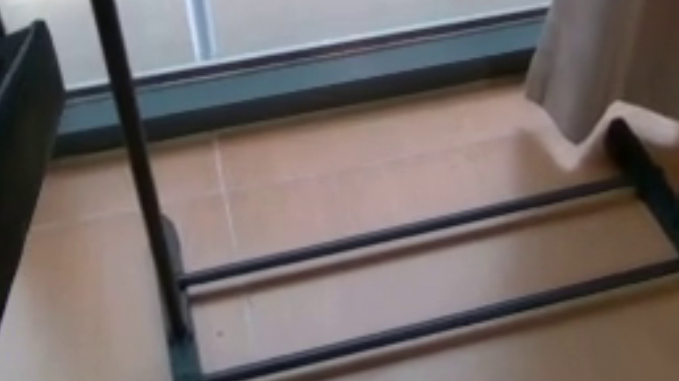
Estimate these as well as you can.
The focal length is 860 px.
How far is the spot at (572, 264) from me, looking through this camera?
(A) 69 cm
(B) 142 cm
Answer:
(B) 142 cm
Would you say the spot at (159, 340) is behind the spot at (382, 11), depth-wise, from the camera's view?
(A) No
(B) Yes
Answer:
(A) No
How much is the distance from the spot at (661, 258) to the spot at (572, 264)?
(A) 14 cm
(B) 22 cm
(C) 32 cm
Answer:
(A) 14 cm
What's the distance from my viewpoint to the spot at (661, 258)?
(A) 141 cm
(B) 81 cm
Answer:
(A) 141 cm
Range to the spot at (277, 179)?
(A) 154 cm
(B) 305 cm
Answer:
(A) 154 cm
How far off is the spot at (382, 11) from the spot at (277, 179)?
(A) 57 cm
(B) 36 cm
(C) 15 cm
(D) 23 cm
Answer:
(B) 36 cm
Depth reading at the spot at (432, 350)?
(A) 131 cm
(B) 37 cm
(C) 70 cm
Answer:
(A) 131 cm
